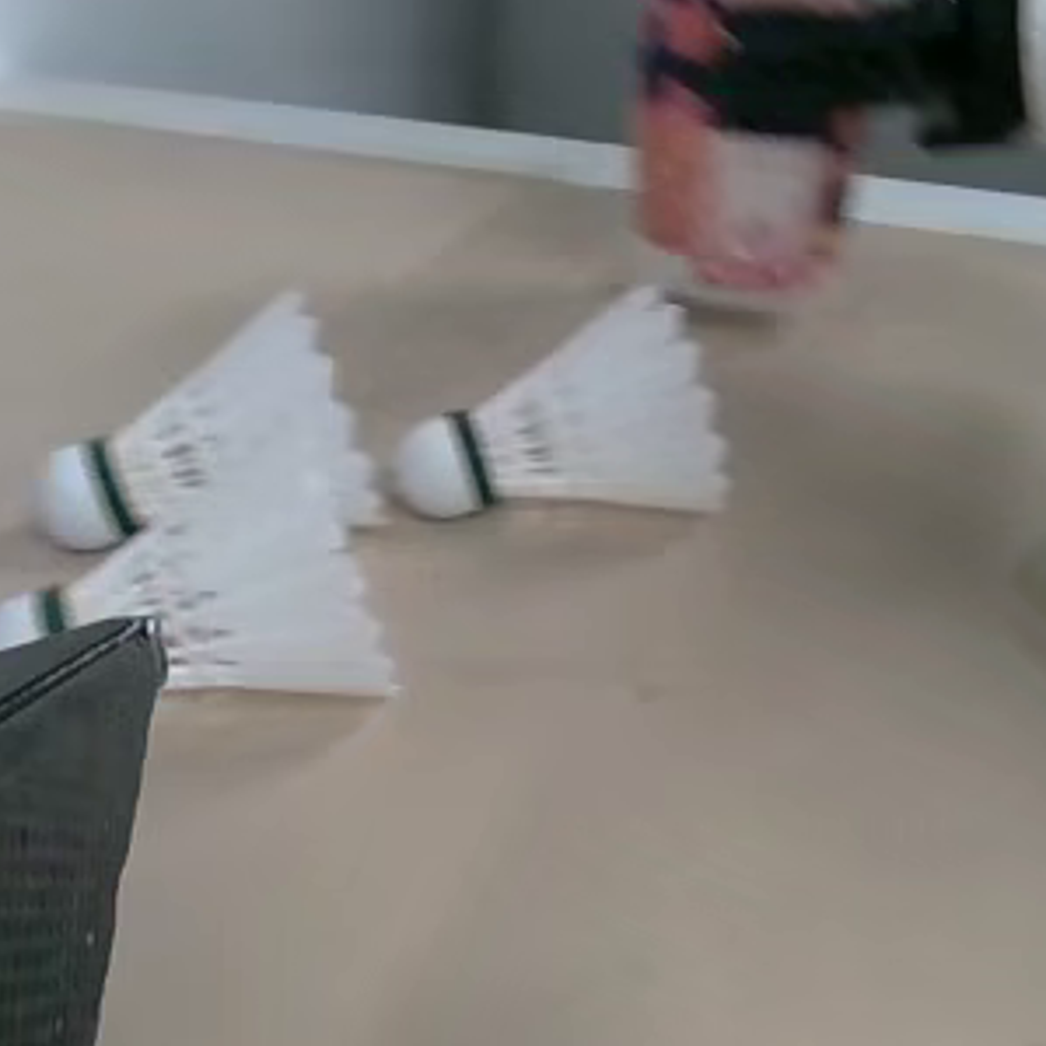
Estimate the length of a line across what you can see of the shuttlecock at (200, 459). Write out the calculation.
Real size ≈ 7.5 cm
Opposite edges: (39, 524), (341, 403)
Size in pixels = √((341 - 39)² + (524 - 403)²) = 325 px
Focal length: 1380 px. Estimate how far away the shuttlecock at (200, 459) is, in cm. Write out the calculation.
Distance = focal length × real size / size in pixels = 1380 × 7.5 / 325 = 31.8 cm
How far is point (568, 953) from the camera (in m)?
0.223
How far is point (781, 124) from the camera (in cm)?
42.0
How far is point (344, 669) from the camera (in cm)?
28.1
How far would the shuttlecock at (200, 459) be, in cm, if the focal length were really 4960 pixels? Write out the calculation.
Distance = focal length × real size / size in pixels = 4960 × 7.5 / 325 = 114.5 cm
